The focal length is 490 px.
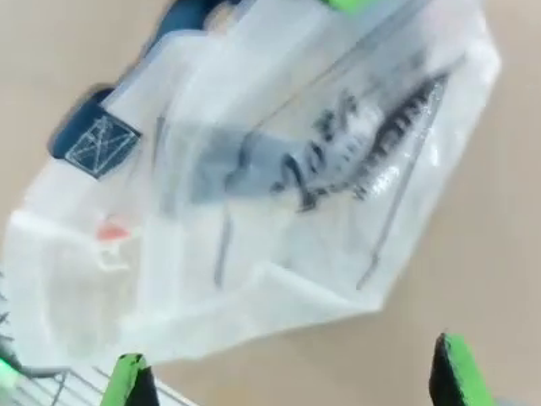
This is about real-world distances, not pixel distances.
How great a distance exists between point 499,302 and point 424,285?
2.90 inches

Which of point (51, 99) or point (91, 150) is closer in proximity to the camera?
point (91, 150)

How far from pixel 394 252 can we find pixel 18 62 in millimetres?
423

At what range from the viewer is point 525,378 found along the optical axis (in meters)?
0.402

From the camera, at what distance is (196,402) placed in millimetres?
453

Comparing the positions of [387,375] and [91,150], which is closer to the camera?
[91,150]

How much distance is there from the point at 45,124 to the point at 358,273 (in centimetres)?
33.6

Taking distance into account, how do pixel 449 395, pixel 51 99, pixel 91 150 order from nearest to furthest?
pixel 449 395, pixel 91 150, pixel 51 99

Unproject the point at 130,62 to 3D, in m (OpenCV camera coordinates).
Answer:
(-0.133, -0.133, 0.439)

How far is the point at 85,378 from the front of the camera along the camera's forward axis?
0.583 m

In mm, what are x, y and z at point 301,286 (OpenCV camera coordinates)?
(27, 73, 422)

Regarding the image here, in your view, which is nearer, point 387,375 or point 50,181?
point 50,181

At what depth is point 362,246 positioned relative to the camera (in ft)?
1.347

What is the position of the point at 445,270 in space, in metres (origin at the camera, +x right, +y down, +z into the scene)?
(0.153, 0.058, 0.407)

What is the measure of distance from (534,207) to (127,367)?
0.382m

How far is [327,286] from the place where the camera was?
0.420 metres

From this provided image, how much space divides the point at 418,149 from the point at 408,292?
0.125m

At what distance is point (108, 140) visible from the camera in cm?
24.5

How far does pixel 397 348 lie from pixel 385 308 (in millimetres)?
41

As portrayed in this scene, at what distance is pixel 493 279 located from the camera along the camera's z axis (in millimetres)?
400

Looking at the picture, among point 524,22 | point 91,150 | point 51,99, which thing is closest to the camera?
point 91,150

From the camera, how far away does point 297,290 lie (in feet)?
1.388

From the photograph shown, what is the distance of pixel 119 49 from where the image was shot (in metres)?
0.440
